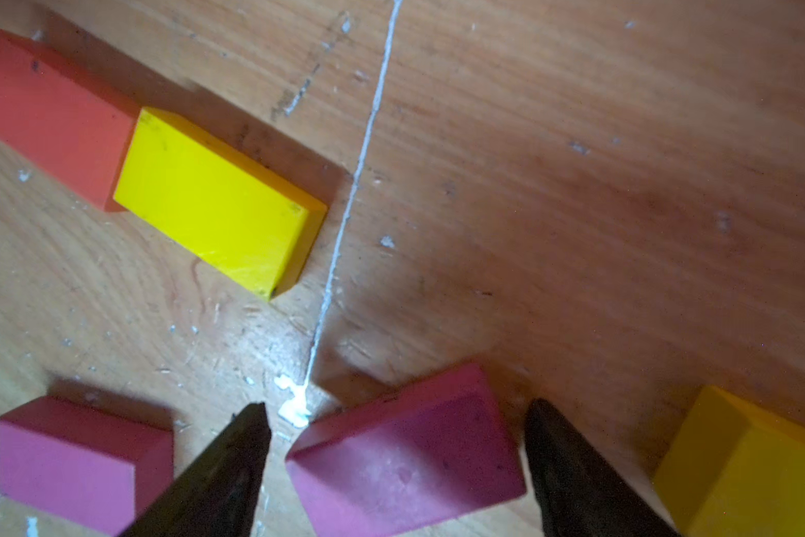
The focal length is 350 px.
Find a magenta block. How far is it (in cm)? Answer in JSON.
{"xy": [406, 461], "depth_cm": 9.2}
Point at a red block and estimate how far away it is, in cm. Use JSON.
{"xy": [45, 107], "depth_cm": 11.0}
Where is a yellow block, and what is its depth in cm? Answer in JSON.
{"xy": [750, 477], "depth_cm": 7.5}
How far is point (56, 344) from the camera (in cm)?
13.8
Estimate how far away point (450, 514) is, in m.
0.091
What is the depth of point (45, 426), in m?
0.121
